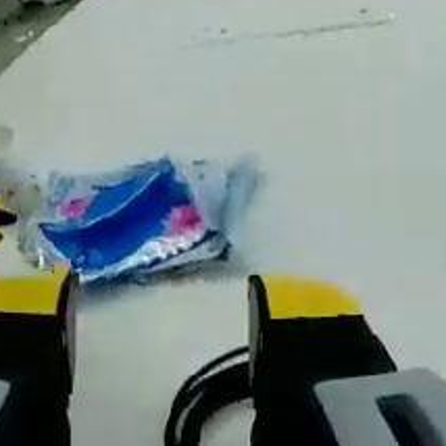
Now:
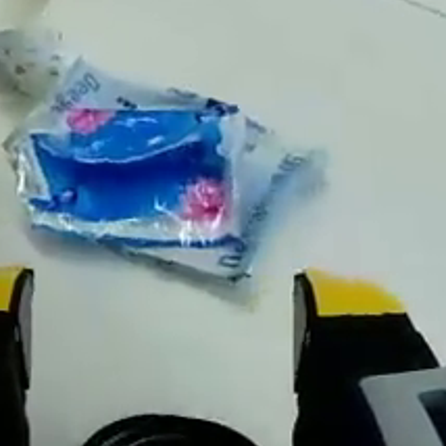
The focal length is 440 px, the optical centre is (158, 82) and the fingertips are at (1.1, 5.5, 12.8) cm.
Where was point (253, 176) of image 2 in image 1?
[210, 192]
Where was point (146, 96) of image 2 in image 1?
[112, 176]
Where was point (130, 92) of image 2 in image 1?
[99, 179]
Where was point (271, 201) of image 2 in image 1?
[231, 199]
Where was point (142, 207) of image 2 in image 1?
[139, 242]
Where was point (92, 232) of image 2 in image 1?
[109, 273]
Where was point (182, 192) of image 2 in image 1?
[164, 220]
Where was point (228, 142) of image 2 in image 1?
[183, 174]
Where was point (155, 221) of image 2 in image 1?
[151, 247]
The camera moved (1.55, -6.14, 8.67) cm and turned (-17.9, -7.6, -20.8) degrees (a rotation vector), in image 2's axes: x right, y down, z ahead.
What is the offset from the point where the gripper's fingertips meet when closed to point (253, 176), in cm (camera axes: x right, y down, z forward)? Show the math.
Match in image 1: (210, 192)
Lens distortion: small
Without the rotation = (210, 192) rotated by (17.9, 7.6, 20.8) degrees = (249, 77)
Shift in y = 77 - 176 = -99 px
Pixels from centre = 77 - 82 = -5 px
Depth = (focal length × move down - pixels from centre × move ahead) / shift = (440 × (-6.14) - (-5) × 8.67) / (-99) = (-2701.6 - (-43.35)) / (-99) = -2658.25 / (-99) = 26.9 cm
Right of the camera ≈ 6.0 cm
Down from the camera ≈ 5.9 cm
Offset = (right, down, depth) - fingertips = (6.0, 5.9, 26.9) - (1.1, 5.5, 12.8) = (4.9, 0.4, 14.1) cm
Between the fingers? no
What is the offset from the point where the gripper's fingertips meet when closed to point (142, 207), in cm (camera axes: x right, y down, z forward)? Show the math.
Match in image 1: (139, 242)
Lens distortion: small
Without the rotation = (139, 242) rotated by (17.9, 7.6, 20.8) degrees = (168, 95)
Shift in y = 95 - 207 = -112 px
Pixels from centre = 95 - 82 = 13 px
Depth = (focal length × move down - pixels from centre × move ahead) / shift = (440 × (-6.14) - 13 × 8.67) / (-112) = (-2701.6 - 112.71) / (-112) = -2814.31 / (-112) = 25.1 cm
Right of the camera ≈ -0.9 cm
Down from the camera ≈ 7.4 cm
Offset = (right, down, depth) - fingertips = (-0.9, 7.4, 25.1) - (1.1, 5.5, 12.8) = (-2.0, 1.9, 12.3) cm
Between the fingers? no
